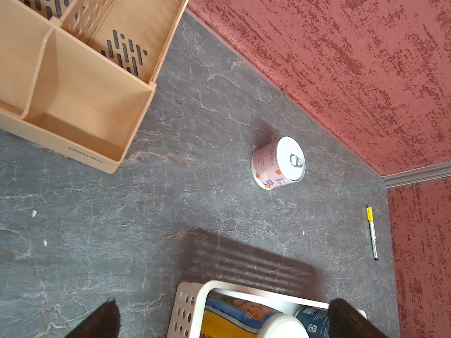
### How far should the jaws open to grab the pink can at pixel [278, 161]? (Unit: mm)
My estimate is 96mm.

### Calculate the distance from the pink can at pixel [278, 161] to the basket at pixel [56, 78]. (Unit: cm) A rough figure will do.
Close to 30cm.

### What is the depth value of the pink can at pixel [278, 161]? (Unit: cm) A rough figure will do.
The camera is 35cm from the pink can at pixel [278, 161].

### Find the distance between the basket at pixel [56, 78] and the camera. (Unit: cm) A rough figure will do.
22cm from the camera.

